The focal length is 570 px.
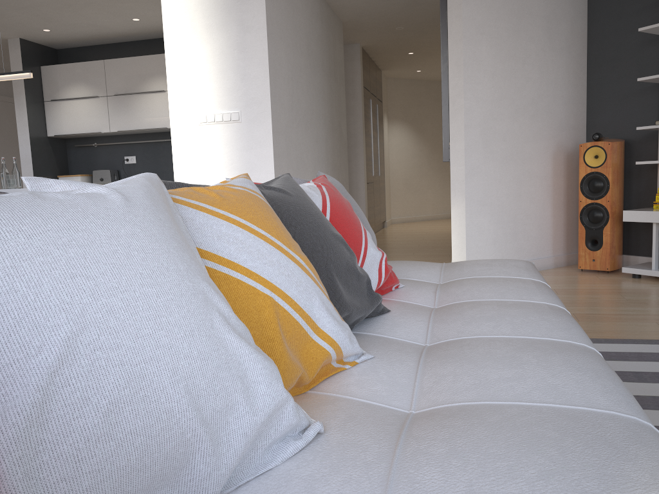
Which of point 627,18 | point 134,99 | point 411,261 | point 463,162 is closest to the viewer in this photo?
point 411,261

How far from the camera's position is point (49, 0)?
16.6 ft

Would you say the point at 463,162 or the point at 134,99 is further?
the point at 134,99

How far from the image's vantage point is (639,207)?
4.55 metres

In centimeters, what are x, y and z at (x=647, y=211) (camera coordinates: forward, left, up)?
(403, -225, 25)

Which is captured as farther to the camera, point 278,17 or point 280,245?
point 278,17

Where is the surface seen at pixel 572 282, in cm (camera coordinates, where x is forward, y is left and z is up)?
(413, -176, -26)

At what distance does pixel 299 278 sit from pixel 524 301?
3.10 feet

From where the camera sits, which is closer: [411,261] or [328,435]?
[328,435]

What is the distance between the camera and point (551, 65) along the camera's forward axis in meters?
4.59

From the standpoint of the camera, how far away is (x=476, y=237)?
4.29 m

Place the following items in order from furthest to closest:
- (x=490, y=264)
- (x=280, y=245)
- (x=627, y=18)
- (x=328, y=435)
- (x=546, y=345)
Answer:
(x=627, y=18) > (x=490, y=264) > (x=546, y=345) > (x=280, y=245) > (x=328, y=435)

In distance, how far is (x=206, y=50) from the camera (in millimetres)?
3883

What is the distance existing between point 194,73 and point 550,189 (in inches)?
116

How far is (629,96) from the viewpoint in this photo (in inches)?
179

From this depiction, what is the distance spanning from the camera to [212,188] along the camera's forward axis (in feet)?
3.70

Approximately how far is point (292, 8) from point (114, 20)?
7.82ft

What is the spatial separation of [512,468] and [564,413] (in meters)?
0.24

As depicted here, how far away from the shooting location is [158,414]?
610 millimetres

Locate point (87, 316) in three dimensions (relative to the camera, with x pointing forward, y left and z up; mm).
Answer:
(592, 251, -72)

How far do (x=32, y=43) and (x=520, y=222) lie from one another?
5.62 metres

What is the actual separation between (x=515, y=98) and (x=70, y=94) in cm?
489

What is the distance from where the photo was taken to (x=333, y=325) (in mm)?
1098
